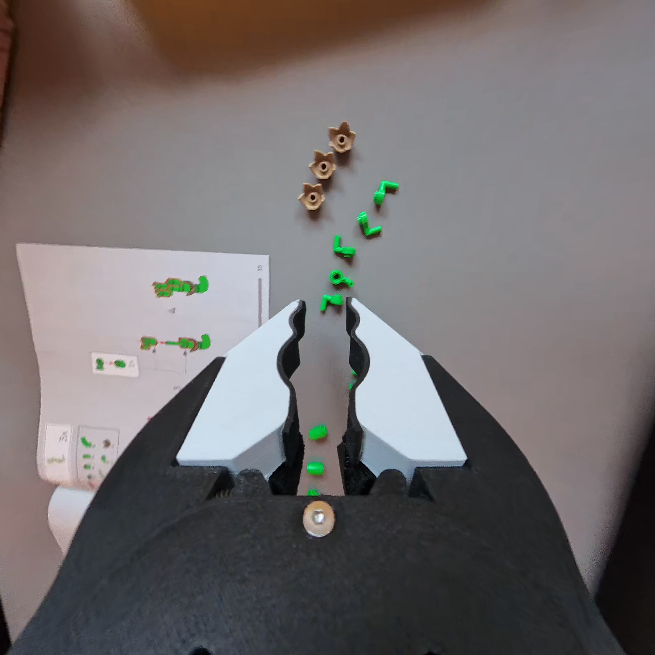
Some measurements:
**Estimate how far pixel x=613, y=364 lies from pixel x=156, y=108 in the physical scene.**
Best guess: 308 millimeters.

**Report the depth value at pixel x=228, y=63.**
About 152 millimeters from the camera.

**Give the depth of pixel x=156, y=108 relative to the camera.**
Looks like 160 millimeters.

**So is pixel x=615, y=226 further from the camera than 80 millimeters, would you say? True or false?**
true

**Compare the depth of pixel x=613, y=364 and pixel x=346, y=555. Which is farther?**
Pixel x=613, y=364 is deeper.

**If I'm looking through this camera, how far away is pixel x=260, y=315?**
I'd say 180 millimeters.

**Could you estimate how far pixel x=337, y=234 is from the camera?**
Somewhere near 165 millimeters.

